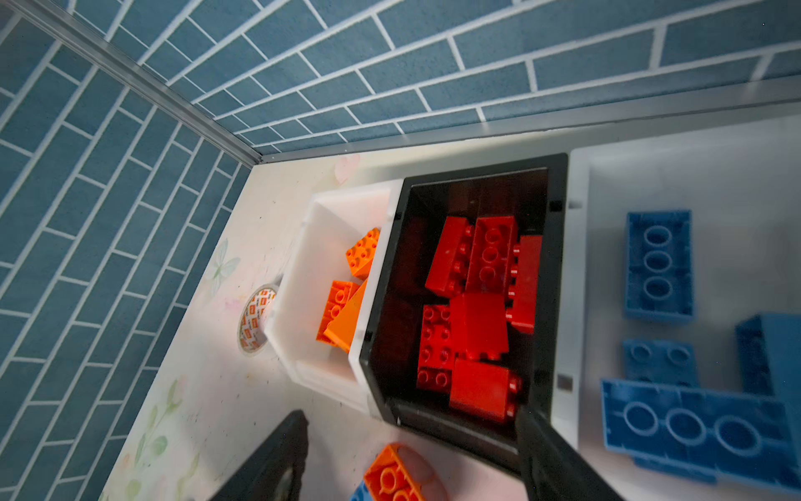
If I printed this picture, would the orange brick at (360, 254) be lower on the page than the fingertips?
no

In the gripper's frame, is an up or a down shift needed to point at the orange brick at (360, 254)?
down

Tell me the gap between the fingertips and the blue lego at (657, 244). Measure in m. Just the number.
0.195

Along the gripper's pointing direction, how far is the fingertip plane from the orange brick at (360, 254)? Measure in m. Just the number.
0.222

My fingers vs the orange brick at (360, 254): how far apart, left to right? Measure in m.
0.051 to the left

